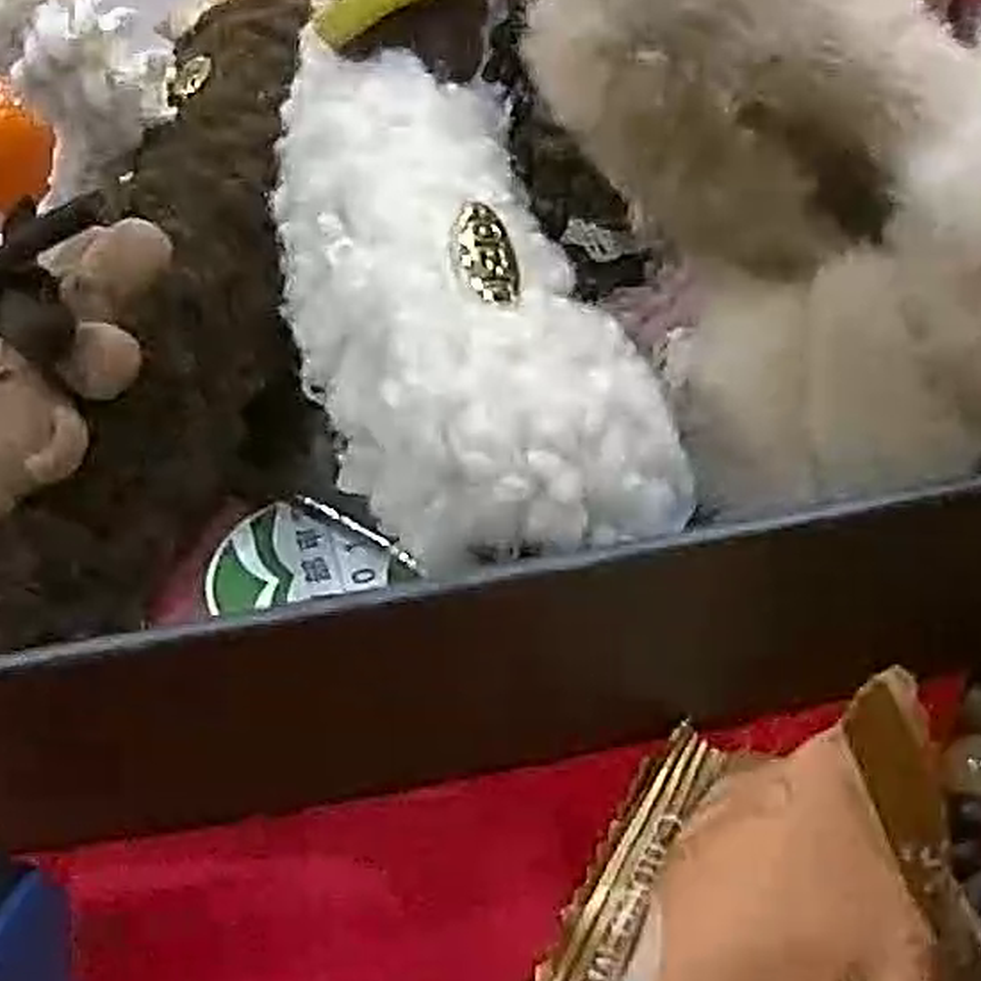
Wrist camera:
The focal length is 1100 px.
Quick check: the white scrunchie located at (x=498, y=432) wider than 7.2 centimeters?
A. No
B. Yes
A. No
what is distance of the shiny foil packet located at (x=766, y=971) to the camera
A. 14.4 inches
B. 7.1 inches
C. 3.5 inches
C. 3.5 inches
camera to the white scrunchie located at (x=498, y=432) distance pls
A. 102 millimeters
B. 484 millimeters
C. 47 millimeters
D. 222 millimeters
A. 102 millimeters
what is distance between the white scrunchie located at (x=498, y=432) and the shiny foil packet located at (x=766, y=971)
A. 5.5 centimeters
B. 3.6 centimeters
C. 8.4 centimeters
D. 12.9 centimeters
A. 5.5 centimeters
